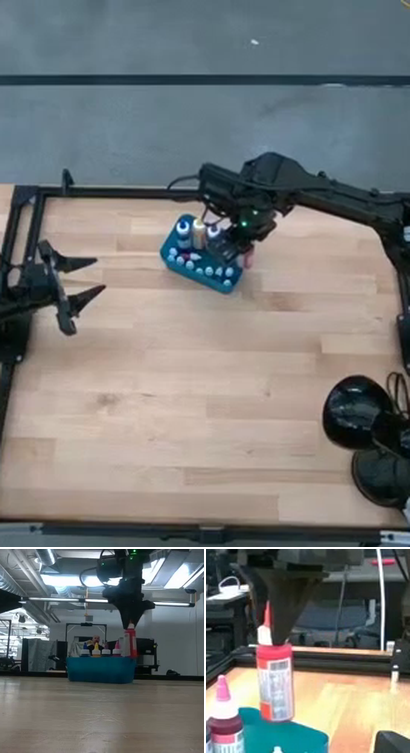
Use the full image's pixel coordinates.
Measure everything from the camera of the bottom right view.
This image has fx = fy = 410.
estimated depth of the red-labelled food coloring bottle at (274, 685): 39 cm
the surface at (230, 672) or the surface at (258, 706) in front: the surface at (258, 706)
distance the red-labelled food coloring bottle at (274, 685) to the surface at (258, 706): 25 cm
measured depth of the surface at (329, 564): 31 cm
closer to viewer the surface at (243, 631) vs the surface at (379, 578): the surface at (379, 578)
